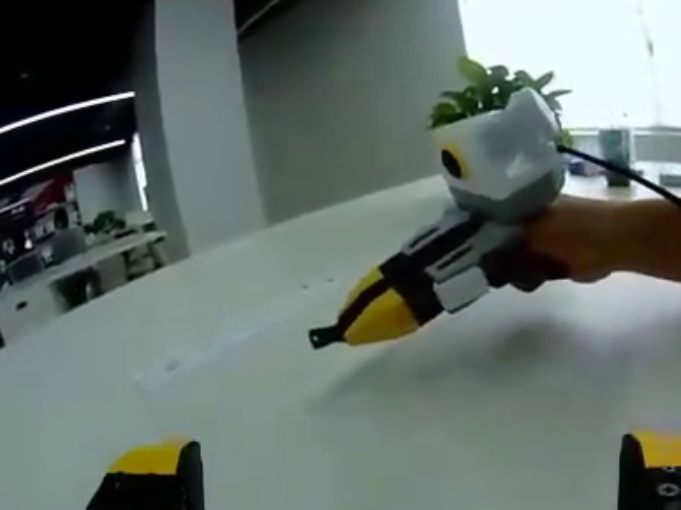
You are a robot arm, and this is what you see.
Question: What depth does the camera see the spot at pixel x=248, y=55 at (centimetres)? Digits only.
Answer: 335

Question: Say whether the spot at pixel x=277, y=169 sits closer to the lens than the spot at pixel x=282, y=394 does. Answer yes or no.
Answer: No.

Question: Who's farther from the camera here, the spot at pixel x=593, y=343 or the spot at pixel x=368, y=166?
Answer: spot at pixel x=368, y=166

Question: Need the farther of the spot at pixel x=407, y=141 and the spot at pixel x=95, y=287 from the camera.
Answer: spot at pixel x=95, y=287

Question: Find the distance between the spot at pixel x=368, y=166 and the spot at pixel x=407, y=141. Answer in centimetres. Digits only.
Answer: 41

